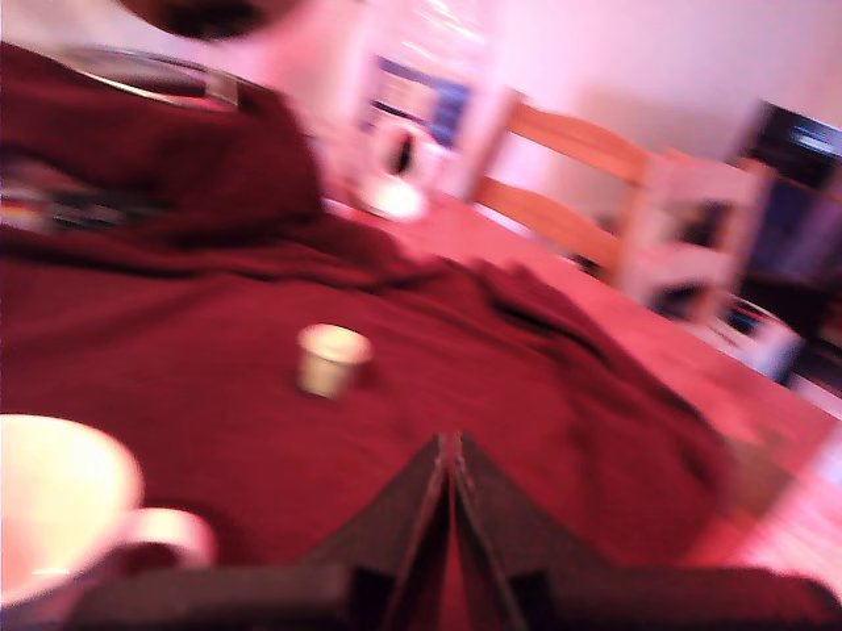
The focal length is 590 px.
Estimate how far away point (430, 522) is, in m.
0.091
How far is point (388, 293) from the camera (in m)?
0.557
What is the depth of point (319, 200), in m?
0.550
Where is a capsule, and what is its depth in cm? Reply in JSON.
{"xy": [332, 359], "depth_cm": 38.5}
